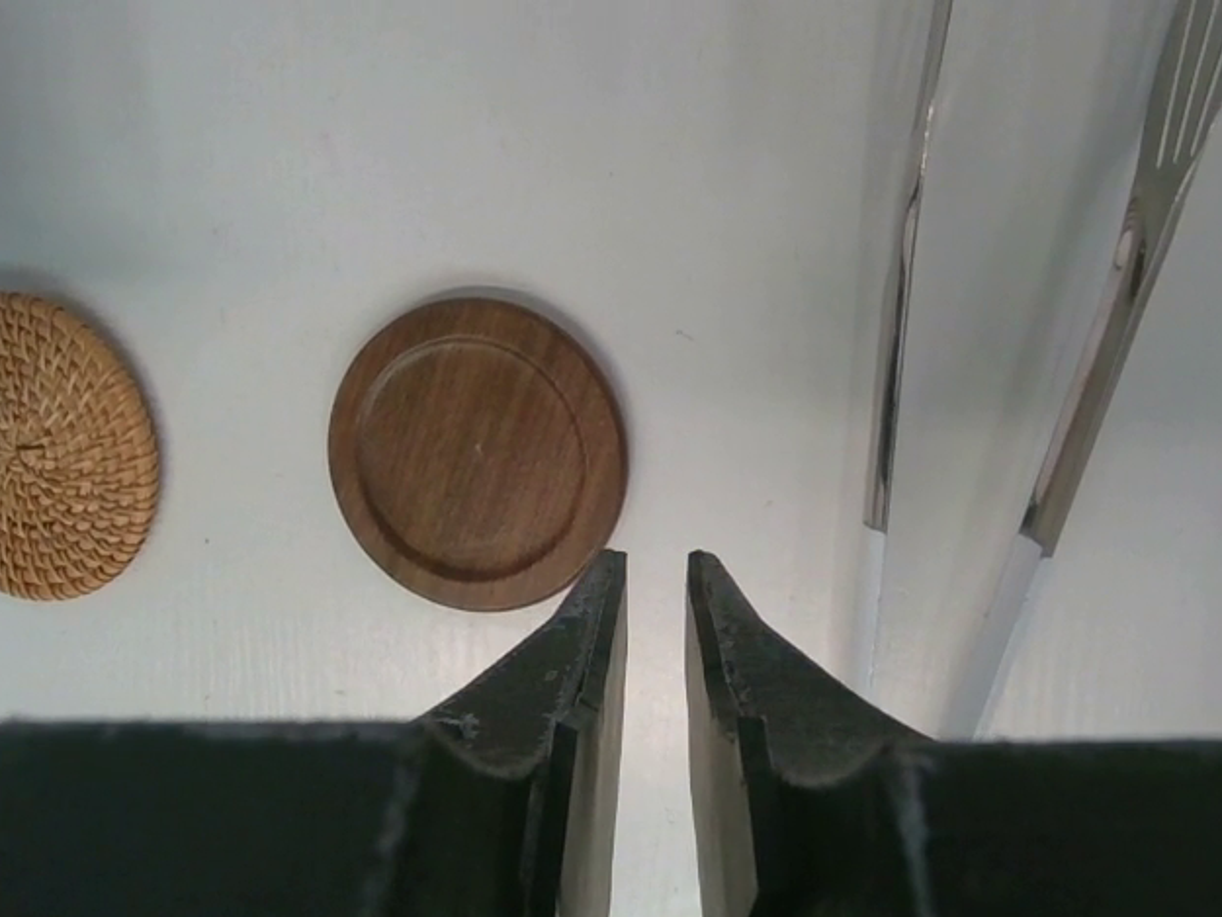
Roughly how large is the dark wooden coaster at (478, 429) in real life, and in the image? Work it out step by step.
Real size ≈ 8.8 cm
Edge pixels: (478, 300), (478, 609)
Size in the image = 609 - 300 = 309 px
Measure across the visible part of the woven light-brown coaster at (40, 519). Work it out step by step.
Real size ≈ 9.8 cm
Edge pixels: (21, 296), (51, 599)
Size in the image = sqrt((51 - 21)^2 + (599 - 296)^2) = 304 px
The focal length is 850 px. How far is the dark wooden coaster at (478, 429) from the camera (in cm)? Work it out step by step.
Depth = focal length * real size / size in the image = 850 * 8.8 / 309 = 24.2 cm
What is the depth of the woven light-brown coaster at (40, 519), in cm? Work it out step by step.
Depth = focal length * real size / size in the image = 850 * 9.8 / 304 = 27.4 cm
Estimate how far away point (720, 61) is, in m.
0.214
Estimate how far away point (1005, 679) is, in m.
0.226
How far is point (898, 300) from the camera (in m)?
0.216
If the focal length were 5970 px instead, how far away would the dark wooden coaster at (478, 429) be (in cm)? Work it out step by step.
Depth = focal length * real size / size in the image = 5970 * 8.8 / 309 = 170.0 cm
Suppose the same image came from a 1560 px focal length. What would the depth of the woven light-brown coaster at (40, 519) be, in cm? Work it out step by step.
Depth = focal length * real size / size in the image = 1560 * 9.8 / 304 = 50.3 cm
